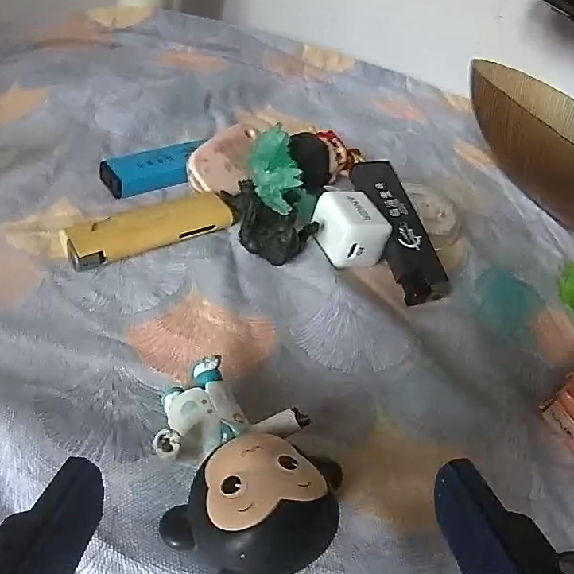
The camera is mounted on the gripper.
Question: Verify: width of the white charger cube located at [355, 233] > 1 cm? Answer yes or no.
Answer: Yes.

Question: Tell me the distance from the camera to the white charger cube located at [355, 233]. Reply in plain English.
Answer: It's about 21.1 cm away.

